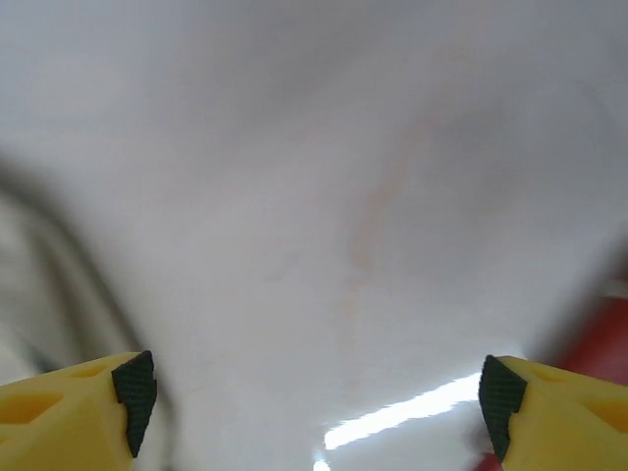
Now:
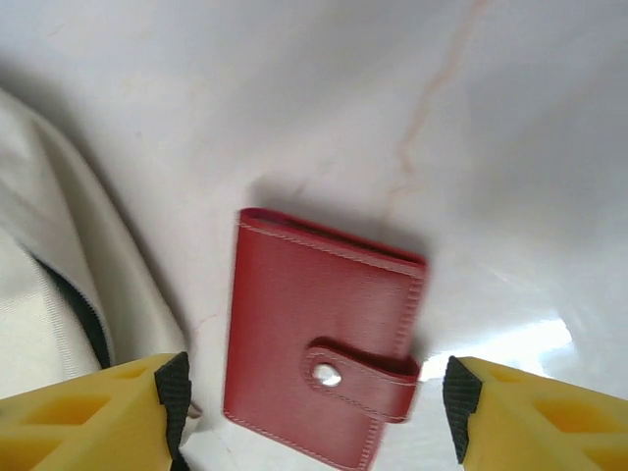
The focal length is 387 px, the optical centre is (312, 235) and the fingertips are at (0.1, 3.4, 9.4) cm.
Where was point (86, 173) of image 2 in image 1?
[79, 271]
